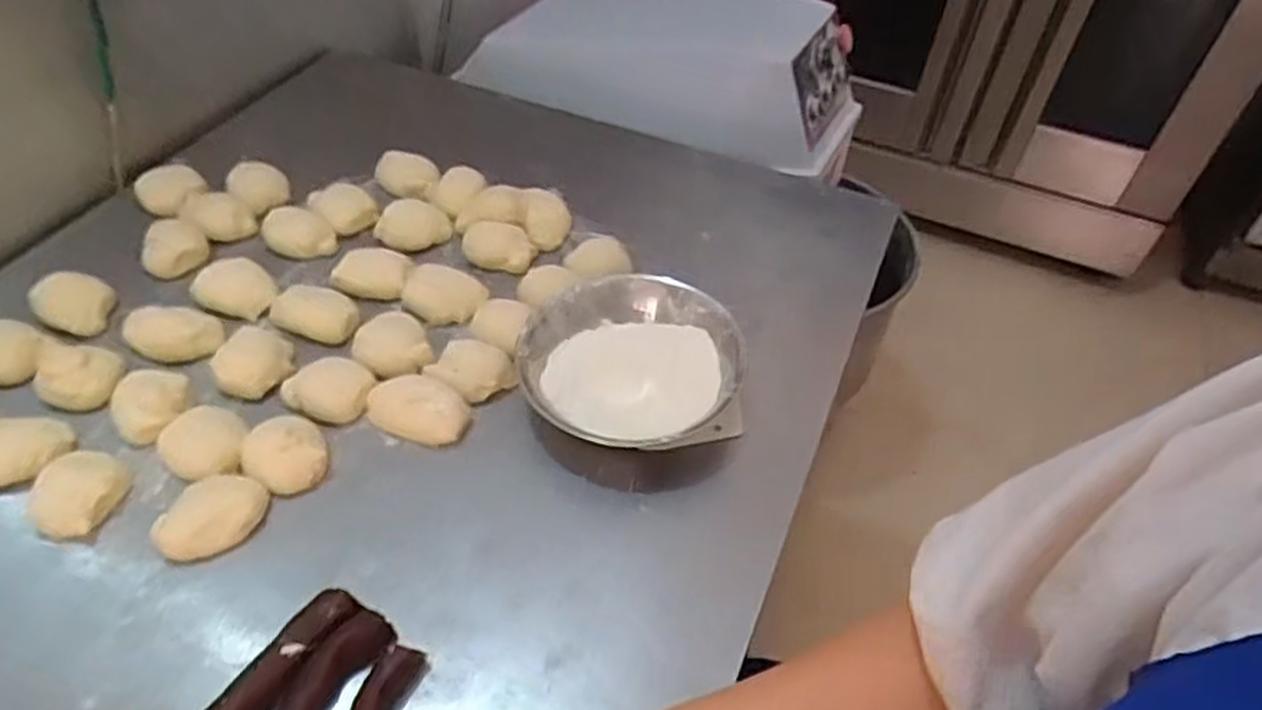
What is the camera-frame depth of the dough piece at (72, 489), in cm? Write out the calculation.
Edge pixels: (28, 494), (126, 494)
Real span across the view ≈ 7.4 cm
Span in the image = 126 - 28 = 98 px
Focal length ≈ 800 px
Depth = focal length * real span / span in the image = 800 * 7.4 / 98 = 60.4 cm
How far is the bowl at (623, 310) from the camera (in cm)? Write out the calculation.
Edge pixels: (514, 357), (744, 357)
Real span across the view ≈ 19.9 cm
Span in the image = 744 - 514 = 230 px
Depth = focal length * real span / span in the image = 800 * 19.9 / 230 = 69.2 cm
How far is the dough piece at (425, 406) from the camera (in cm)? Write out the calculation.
Edge pixels: (368, 393), (470, 423)
Real span across the view ≈ 8.8 cm
Span in the image = sqrt((470 - 368)^2 + (423 - 393)^2) = 106 px
Depth = focal length * real span / span in the image = 800 * 8.8 / 106 = 66.4 cm
